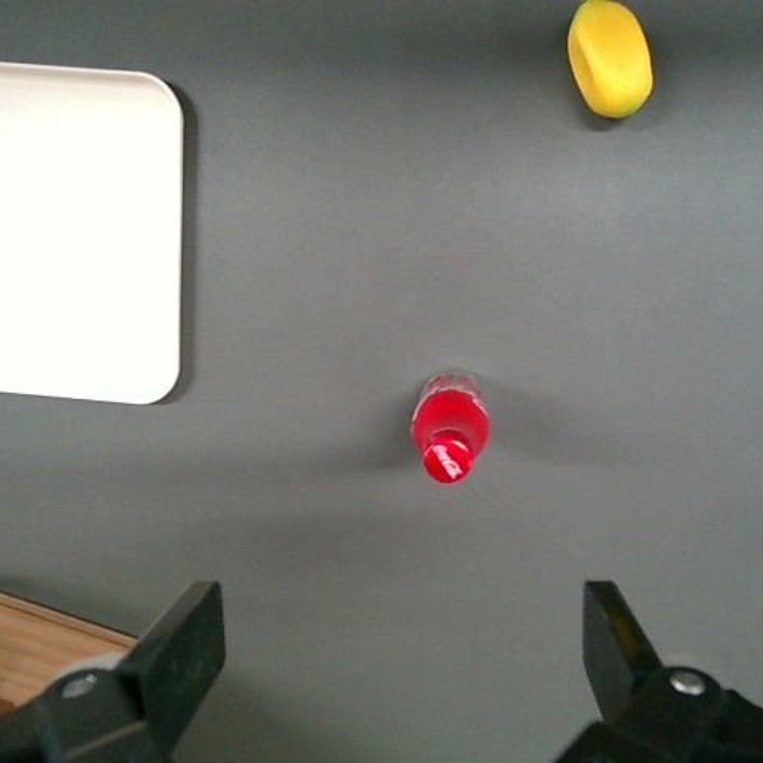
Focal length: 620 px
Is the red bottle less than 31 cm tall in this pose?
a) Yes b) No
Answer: a
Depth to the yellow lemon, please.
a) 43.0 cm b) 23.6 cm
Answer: a
